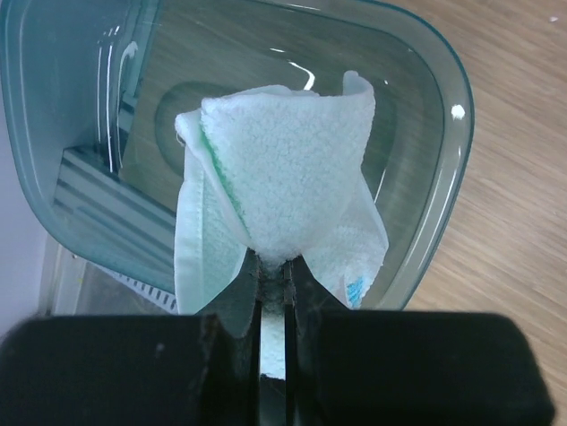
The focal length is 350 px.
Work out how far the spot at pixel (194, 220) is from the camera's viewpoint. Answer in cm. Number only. 15
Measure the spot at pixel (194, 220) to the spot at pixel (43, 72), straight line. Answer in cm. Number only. 26
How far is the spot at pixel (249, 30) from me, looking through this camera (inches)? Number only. 12
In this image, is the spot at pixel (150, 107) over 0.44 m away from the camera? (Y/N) N
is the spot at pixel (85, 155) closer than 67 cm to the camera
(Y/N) Y
